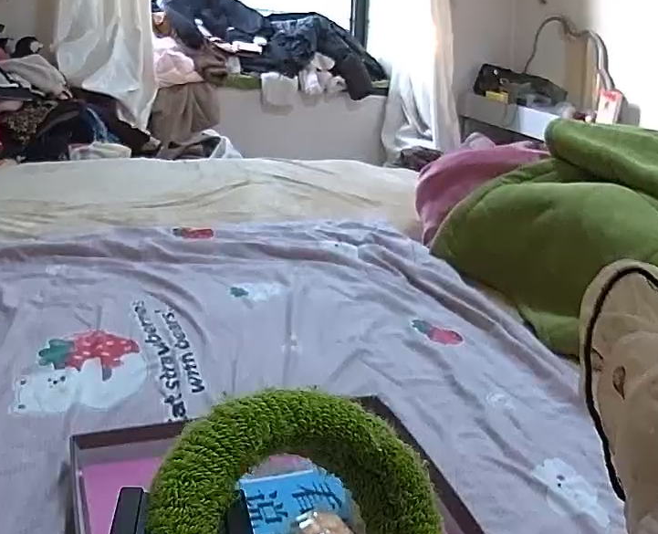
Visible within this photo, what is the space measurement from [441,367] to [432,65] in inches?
99.39

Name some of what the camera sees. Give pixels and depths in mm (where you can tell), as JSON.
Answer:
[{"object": "pink floor", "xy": [97, 474], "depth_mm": 428}, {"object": "fuzzy green ring", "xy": [389, 465]}, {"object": "blue card", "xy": [288, 501]}]

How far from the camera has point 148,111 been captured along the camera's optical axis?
7.670ft

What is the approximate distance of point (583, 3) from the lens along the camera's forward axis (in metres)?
2.833

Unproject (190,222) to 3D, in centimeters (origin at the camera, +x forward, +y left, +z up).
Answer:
(111.6, 27.6, 9.3)

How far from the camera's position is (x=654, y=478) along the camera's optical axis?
0.104 meters

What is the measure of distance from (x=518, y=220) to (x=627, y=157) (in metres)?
0.235

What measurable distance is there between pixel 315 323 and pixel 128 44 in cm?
203.7

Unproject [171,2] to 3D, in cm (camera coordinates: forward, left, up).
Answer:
(279.6, 77.2, 149.0)

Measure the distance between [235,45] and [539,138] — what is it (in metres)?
1.651

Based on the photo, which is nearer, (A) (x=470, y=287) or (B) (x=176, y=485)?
(B) (x=176, y=485)

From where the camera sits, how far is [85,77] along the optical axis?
2113 mm

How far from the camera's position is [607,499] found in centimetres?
48.9

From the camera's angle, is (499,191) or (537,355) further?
(499,191)

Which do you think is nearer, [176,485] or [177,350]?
[176,485]

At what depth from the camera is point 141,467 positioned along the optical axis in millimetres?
447

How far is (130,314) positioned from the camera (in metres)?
0.688

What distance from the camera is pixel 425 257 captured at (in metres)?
0.962
